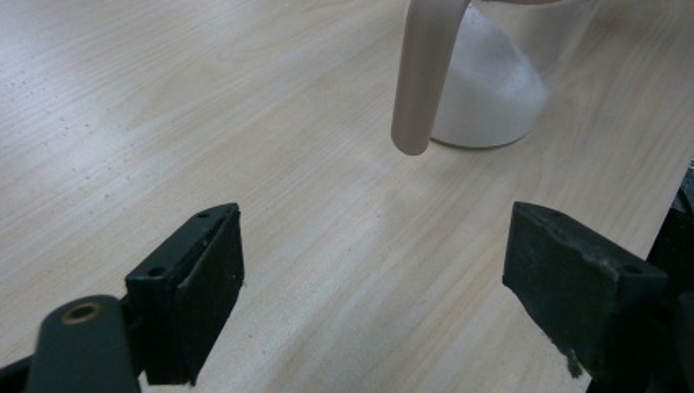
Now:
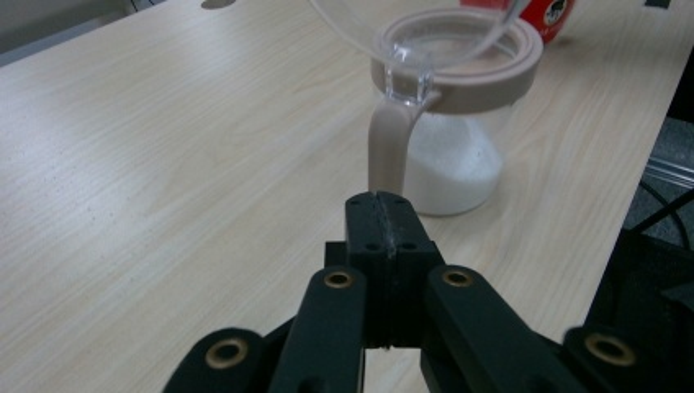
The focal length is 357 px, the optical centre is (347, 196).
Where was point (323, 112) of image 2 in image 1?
[338, 32]
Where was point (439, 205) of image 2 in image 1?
[472, 135]
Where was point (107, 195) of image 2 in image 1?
[84, 105]
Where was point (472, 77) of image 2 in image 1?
out of view
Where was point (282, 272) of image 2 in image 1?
[283, 198]
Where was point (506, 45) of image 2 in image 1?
out of view
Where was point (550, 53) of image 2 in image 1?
out of view
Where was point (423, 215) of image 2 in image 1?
[451, 146]
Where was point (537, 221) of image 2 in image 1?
[585, 162]
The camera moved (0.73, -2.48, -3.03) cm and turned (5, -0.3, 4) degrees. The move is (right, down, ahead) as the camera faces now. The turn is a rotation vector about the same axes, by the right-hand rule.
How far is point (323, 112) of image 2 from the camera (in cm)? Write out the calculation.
In image 1: (338, 32)
Lens distortion: small
With the camera's turn undone = (338, 32) rotated by (-5, 0.3, -4) degrees = (330, 69)
Parallax in y = 69 - 112 = -43 px
Pixels from centre = 69 - 196 = -127 px
Depth = (focal length · move down - pixels from centre · move ahead) / parallax = (357 · (-2.48) - (-127) · (-3.03)) / (-43) = (-885.36 - 384.81) / (-43) = -1270.17 / (-43) = 29.5 cm
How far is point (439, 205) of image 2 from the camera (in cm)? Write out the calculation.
In image 1: (472, 135)
Lens distortion: small
With the camera's turn undone = (472, 135) rotated by (-5, 0.3, -4) degrees = (469, 158)
Parallax in y = 158 - 205 = -47 px
Pixels from centre = 158 - 196 = -38 px
Depth = (focal length · move down - pixels from centre · move ahead) / parallax = (357 · (-2.48) - (-38) · (-3.03)) / (-47) = (-885.36 - 115.14) / (-47) = -1000.5 / (-47) = 21.3 cm
